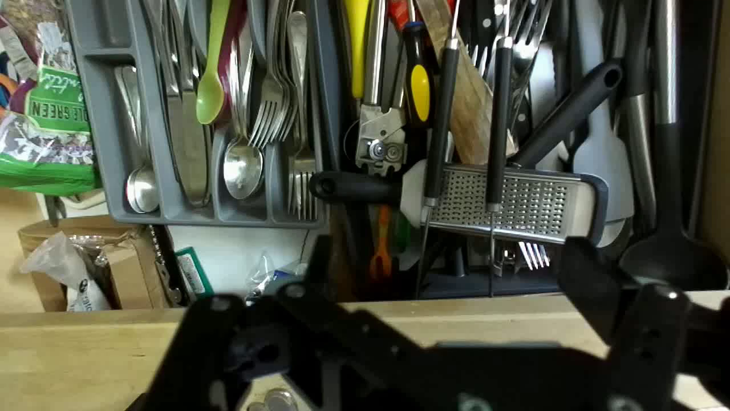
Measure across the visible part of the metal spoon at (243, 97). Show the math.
Physical size ≈ 17.6 cm
Opposite edges: (243, 27), (243, 198)
Size in pixels = 198 − 27 = 171 px
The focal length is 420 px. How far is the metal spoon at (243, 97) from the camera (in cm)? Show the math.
Depth = focal length × physical size ÷ size in pixels = 420 × 17.6 ÷ 171 = 43.2 cm
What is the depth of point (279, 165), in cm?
45.7
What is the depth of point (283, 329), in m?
0.112
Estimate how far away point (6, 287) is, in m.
0.493
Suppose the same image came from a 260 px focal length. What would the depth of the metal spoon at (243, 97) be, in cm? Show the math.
Depth = focal length × physical size ÷ size in pixels = 260 × 17.6 ÷ 171 = 26.8 cm
